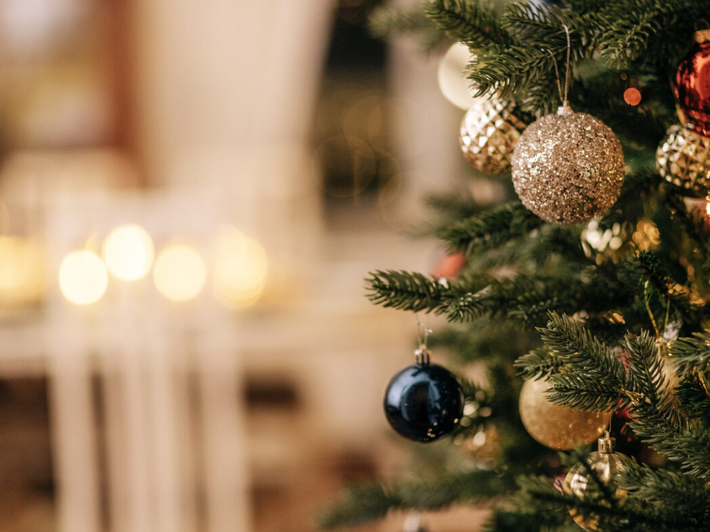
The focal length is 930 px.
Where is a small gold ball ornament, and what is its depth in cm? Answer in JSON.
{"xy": [568, 167], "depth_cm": 64.6}
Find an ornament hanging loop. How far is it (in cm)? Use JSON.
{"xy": [565, 74], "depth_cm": 68.8}
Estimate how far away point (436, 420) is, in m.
0.732
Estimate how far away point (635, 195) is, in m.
0.763
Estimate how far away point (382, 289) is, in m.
0.687
